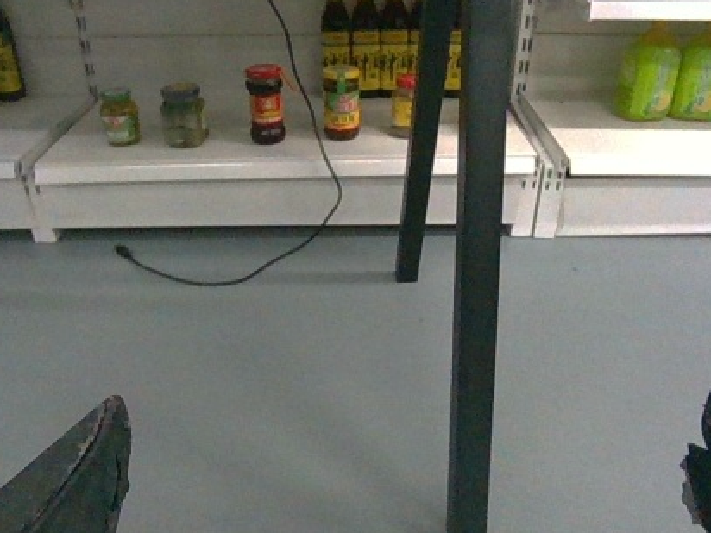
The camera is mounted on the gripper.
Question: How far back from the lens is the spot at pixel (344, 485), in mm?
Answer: Estimated at 824 millimetres.

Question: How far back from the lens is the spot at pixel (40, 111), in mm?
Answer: Estimated at 1437 millimetres.

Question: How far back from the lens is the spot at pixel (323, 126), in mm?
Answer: Estimated at 1345 millimetres.

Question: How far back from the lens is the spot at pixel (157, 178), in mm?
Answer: Estimated at 1223 millimetres.

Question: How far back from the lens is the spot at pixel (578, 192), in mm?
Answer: Estimated at 1279 millimetres.

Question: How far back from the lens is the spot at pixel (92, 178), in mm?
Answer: Estimated at 1225 millimetres.

